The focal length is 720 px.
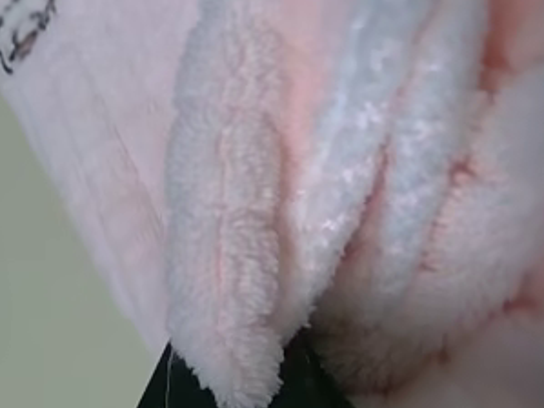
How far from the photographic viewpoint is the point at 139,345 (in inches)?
6.87

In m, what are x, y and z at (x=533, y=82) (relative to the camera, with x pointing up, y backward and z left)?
(0.018, -0.122, -0.040)

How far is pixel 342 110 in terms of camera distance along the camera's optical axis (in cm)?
11.8

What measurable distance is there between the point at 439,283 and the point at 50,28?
0.147 m

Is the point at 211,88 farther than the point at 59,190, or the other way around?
the point at 59,190

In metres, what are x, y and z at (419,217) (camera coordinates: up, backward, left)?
(-0.002, -0.116, -0.022)

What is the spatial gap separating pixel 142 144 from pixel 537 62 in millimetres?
89

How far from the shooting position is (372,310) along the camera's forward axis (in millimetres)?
119

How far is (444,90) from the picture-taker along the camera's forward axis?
0.119 meters

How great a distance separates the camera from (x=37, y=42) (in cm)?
21.3

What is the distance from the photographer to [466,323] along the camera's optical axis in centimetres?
11.8

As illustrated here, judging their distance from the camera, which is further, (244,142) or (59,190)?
(59,190)

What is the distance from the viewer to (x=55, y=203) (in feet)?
0.690

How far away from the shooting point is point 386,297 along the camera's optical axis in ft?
0.388

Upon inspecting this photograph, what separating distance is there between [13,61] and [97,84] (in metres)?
0.043

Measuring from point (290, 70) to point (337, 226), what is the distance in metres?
0.029

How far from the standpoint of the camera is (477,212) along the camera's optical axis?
11.7 centimetres

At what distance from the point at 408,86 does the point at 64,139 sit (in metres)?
0.106

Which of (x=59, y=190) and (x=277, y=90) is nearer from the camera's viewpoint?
(x=277, y=90)

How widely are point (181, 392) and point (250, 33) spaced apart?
6.4 cm

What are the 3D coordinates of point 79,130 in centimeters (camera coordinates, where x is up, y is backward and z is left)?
(2.0, -18.9, 5.1)
